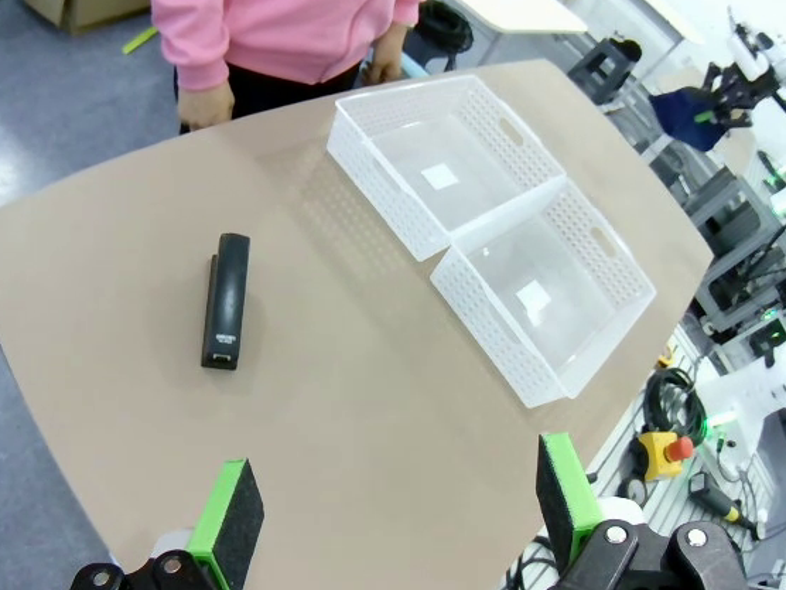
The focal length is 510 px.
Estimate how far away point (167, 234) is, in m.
0.498
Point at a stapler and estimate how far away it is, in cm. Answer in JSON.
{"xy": [226, 300], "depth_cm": 43.4}
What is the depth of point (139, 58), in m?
1.840
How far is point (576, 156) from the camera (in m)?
0.862
